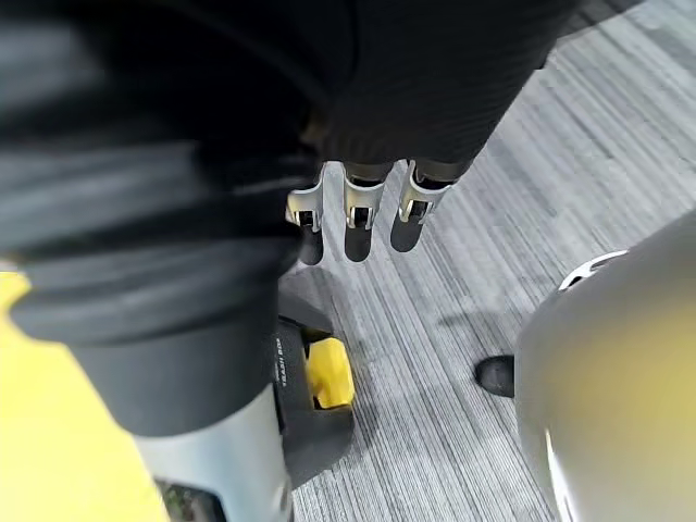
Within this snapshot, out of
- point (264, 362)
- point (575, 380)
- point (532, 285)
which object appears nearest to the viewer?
point (264, 362)

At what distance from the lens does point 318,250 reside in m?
0.167

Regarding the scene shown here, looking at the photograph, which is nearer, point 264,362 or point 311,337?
point 264,362

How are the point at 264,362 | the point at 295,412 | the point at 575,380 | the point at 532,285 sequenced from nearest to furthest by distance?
1. the point at 264,362
2. the point at 575,380
3. the point at 295,412
4. the point at 532,285

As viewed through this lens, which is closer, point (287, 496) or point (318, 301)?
point (287, 496)

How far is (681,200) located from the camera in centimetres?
51.6

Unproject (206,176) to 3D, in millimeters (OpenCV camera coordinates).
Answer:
(-19, -14, 47)

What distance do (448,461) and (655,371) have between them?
1.692ft

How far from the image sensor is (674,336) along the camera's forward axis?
0.094 metres

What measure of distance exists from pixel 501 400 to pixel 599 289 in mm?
477

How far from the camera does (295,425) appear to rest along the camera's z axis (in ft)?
1.323

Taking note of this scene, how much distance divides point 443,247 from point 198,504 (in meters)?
0.607

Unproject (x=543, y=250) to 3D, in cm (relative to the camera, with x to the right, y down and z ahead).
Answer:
(35.2, -4.0, 56.2)

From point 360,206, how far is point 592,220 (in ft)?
1.939

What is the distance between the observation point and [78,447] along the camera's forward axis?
256 mm

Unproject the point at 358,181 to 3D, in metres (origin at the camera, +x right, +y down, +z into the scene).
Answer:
(0.008, -0.034, 0.122)

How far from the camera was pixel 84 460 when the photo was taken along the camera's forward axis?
25.0 centimetres

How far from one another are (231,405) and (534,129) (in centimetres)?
76.3

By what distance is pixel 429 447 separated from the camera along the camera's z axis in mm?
541

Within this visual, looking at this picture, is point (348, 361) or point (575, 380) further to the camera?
point (348, 361)

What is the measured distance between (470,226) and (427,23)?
24.24 inches

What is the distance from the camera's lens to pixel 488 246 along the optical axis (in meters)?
0.594

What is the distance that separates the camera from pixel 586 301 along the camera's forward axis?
122 millimetres
